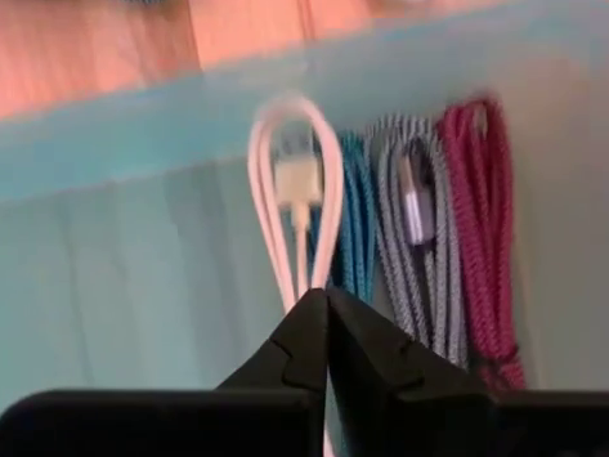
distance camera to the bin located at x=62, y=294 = 7 inches
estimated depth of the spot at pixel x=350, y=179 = 6 inches
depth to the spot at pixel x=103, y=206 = 7 inches
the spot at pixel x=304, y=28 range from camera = 6 inches
